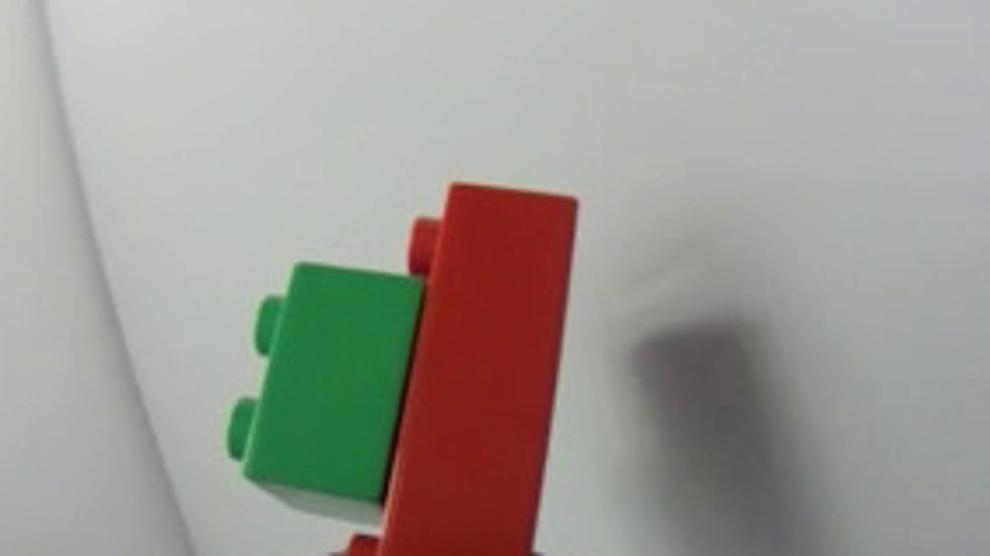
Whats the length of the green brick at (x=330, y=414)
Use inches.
1.3 in
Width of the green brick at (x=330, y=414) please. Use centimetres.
2.1 cm
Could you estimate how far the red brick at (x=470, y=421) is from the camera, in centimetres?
11.1 cm
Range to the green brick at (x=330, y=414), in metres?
0.113 m
